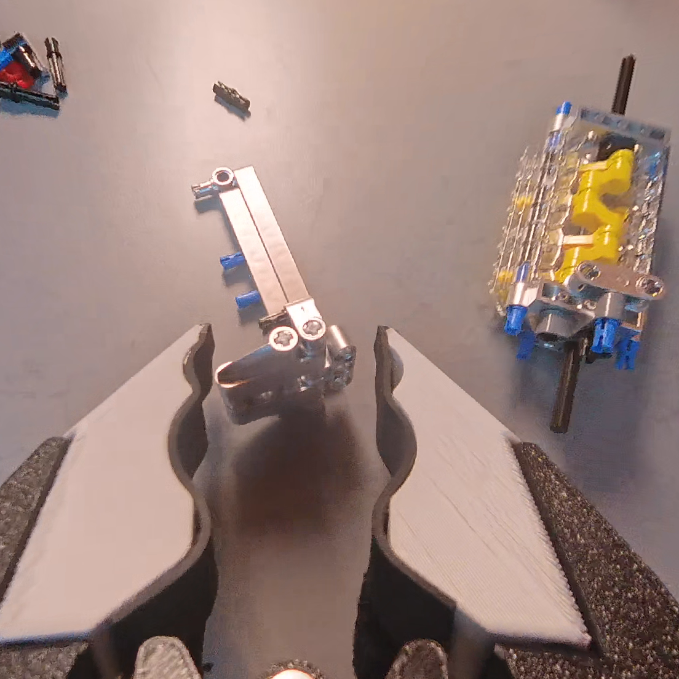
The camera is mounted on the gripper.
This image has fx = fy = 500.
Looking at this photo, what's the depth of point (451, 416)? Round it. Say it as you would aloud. ten centimetres
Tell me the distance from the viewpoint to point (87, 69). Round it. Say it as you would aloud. twenty-one centimetres
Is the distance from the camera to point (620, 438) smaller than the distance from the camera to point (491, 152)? yes
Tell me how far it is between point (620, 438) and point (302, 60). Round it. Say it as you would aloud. nineteen centimetres
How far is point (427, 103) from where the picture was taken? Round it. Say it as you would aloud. twenty-two centimetres
